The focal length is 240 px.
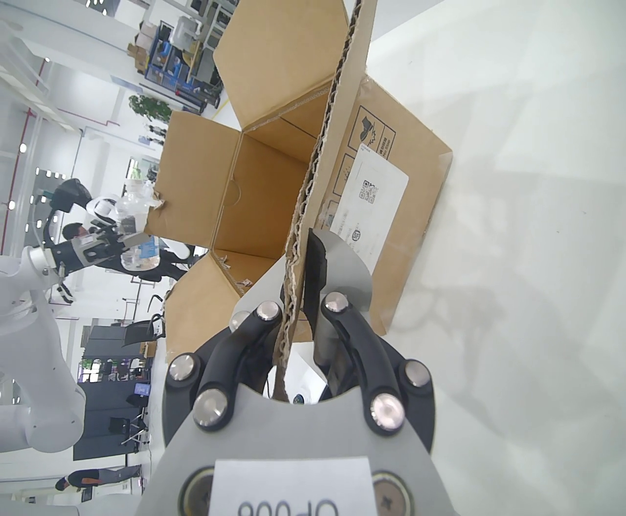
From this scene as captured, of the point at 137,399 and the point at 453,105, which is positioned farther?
the point at 137,399

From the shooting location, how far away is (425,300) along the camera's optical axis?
0.816 feet

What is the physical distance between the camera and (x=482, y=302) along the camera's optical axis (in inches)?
8.10

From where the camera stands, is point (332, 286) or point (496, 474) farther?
point (496, 474)

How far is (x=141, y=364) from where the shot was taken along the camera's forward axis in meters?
3.96

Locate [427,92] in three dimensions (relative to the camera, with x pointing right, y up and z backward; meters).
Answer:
(0.171, 0.216, -0.306)

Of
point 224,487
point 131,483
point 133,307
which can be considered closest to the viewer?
point 224,487

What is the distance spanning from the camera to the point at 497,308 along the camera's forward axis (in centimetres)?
19.5

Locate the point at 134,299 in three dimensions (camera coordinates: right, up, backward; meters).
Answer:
(-3.465, -1.018, -4.761)

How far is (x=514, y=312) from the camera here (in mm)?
184

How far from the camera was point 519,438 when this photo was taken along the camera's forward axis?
15.8cm

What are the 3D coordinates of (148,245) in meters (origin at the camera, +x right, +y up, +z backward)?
(-0.310, 0.009, -0.466)

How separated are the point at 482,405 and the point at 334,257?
0.21 meters

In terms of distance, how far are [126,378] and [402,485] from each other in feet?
17.53

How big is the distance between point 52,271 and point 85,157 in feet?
21.27

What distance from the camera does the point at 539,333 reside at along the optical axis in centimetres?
16.8

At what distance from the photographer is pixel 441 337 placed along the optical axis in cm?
22.6

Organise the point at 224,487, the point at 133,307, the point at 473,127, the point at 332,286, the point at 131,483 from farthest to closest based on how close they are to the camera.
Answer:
the point at 133,307, the point at 131,483, the point at 473,127, the point at 332,286, the point at 224,487

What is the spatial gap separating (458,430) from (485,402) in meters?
0.04

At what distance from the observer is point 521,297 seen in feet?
0.60

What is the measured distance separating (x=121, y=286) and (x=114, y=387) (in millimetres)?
1876

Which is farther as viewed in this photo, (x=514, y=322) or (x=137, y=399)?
(x=137, y=399)

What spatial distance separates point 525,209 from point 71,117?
721.3cm
